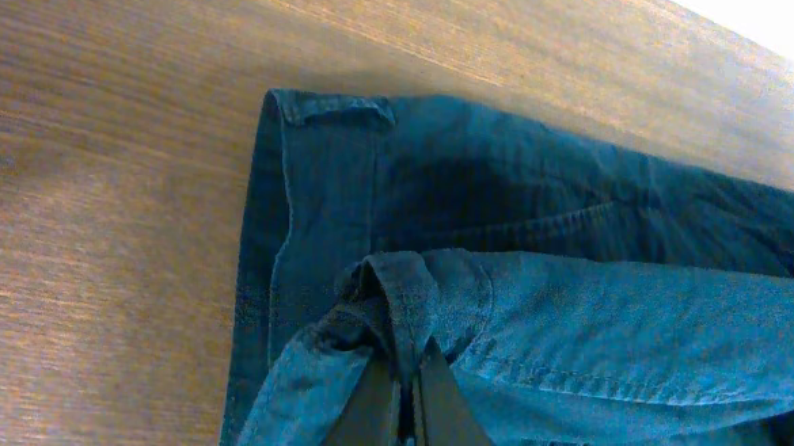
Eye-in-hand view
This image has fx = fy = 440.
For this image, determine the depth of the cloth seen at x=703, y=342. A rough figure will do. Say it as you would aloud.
nine inches
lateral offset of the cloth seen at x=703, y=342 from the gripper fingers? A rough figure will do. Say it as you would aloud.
six inches right
